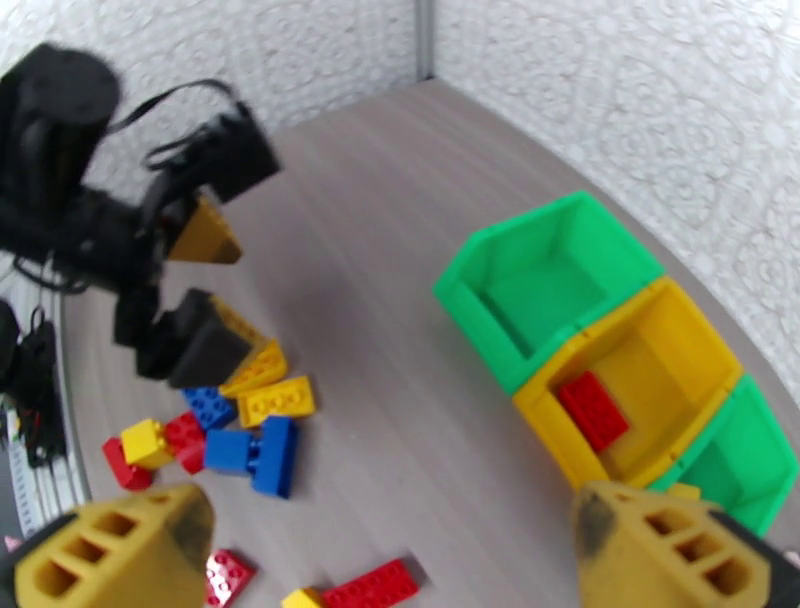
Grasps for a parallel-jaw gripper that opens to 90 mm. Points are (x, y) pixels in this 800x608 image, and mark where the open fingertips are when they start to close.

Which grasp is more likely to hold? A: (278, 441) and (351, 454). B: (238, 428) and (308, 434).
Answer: B

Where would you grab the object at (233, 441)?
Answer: [[243, 492], [259, 427]]

